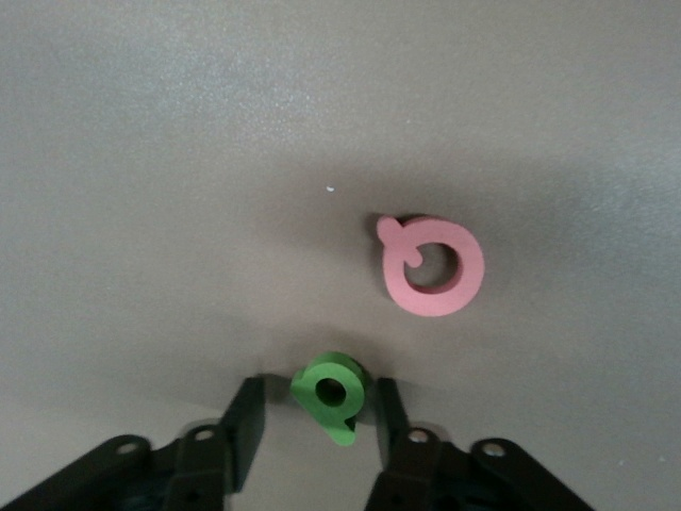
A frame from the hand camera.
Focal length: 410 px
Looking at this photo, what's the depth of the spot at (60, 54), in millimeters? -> It's 134 millimeters away.
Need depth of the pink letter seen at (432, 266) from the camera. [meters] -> Estimated at 0.139 meters.
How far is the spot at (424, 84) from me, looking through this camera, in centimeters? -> 12.7 centimeters from the camera.
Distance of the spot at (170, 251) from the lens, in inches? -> Maybe 5.8 inches.
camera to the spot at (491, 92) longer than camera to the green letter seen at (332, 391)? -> no
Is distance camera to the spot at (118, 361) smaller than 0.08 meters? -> no
